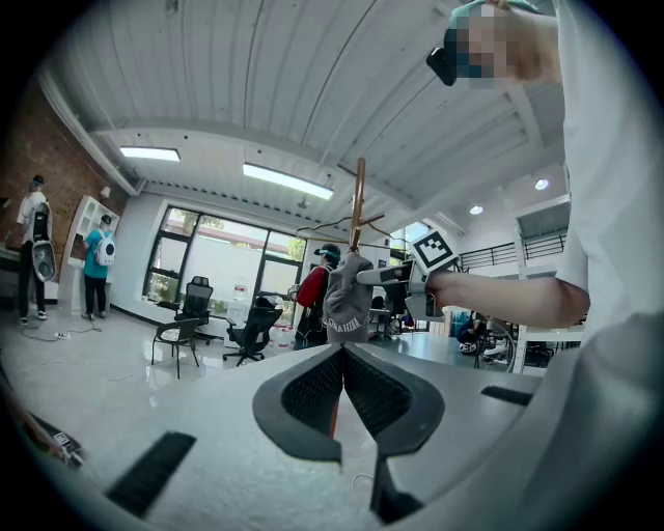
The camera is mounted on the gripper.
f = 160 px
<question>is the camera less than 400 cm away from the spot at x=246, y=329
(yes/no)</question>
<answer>yes</answer>
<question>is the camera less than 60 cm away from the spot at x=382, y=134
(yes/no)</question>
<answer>no</answer>
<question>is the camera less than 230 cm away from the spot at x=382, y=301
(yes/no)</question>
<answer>no</answer>
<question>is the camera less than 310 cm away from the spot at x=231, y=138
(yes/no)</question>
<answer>yes</answer>
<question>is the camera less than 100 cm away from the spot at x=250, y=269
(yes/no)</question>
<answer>no</answer>
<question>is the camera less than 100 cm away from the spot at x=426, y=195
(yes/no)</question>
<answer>no</answer>
